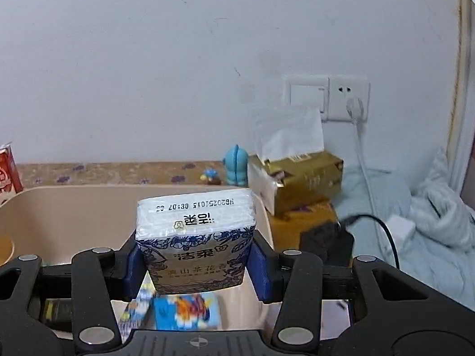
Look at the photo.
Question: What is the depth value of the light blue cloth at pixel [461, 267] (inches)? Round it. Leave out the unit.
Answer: 16

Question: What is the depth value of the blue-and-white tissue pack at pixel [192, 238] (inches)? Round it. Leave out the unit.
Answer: 4

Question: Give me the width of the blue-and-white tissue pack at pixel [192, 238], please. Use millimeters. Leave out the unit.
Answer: 39

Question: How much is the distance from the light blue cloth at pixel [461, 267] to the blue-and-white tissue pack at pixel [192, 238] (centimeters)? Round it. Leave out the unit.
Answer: 55

